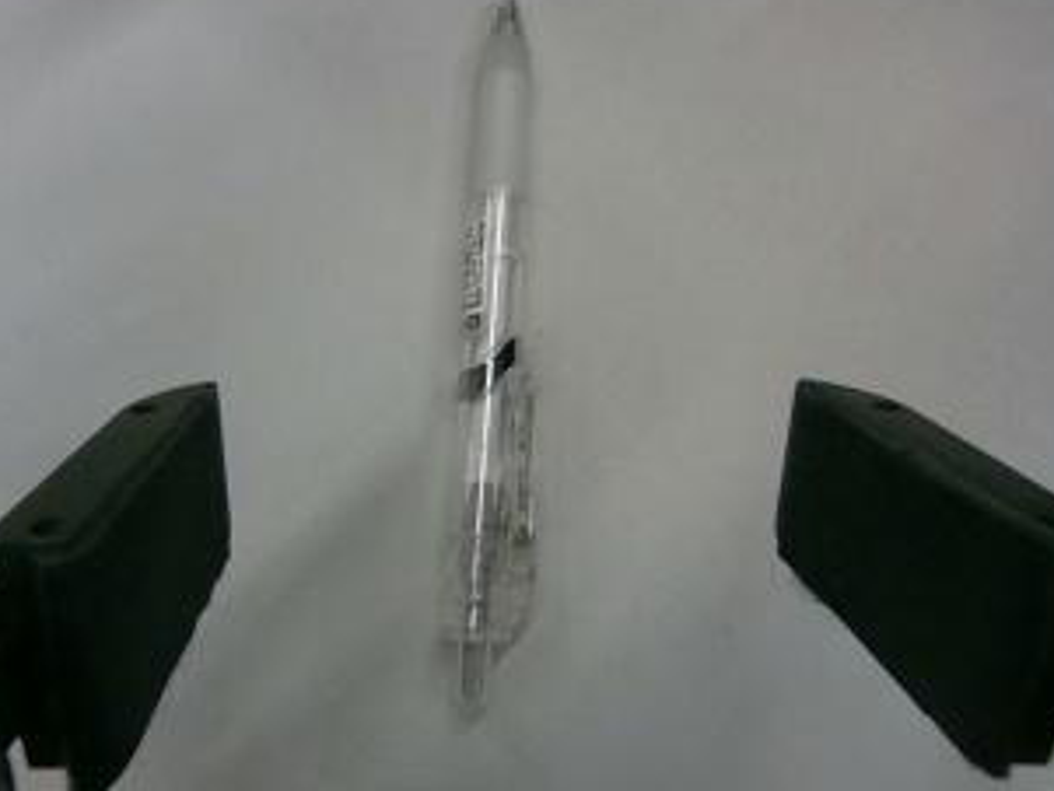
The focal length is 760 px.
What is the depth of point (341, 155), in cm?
16.3
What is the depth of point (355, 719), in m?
0.13
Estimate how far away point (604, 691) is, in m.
0.14
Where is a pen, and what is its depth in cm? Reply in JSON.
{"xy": [488, 586], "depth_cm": 13.0}
